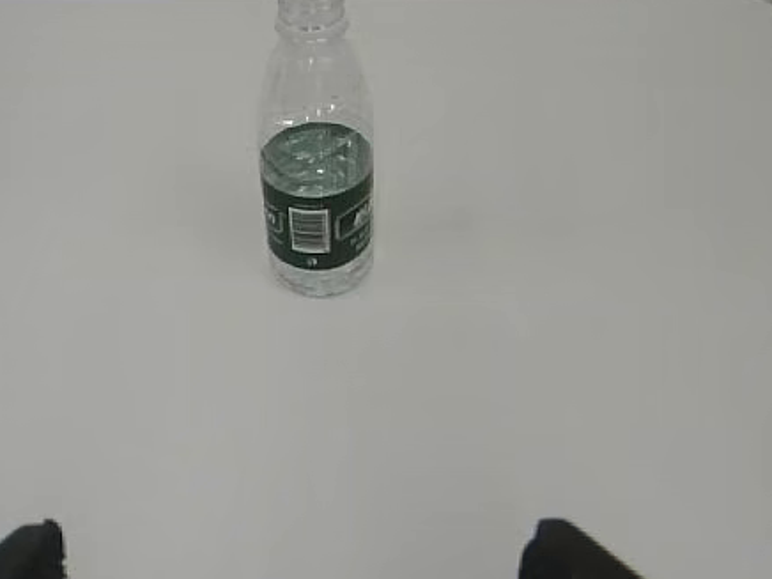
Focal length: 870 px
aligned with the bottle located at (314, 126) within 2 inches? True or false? True.
